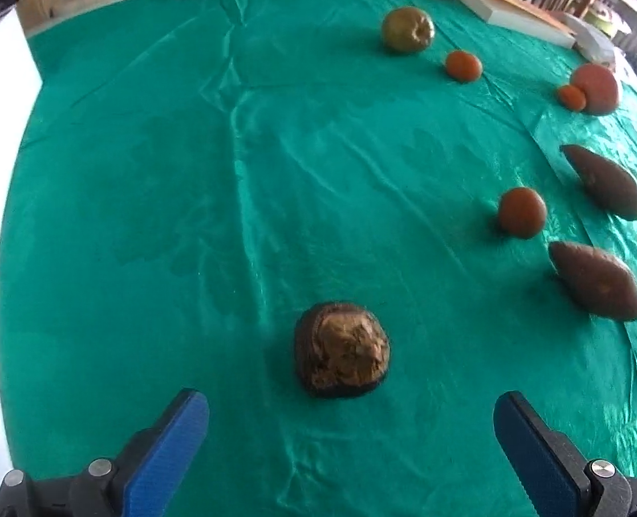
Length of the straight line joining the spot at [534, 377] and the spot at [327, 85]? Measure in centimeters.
Approximately 23.9 cm
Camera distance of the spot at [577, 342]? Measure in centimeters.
Approximately 16.7 cm
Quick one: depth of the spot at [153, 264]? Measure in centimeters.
Approximately 16.6 cm
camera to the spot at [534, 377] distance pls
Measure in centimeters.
Approximately 15.5 cm
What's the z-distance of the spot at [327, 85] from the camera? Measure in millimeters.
Approximately 243 mm
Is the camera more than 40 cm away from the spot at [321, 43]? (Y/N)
N
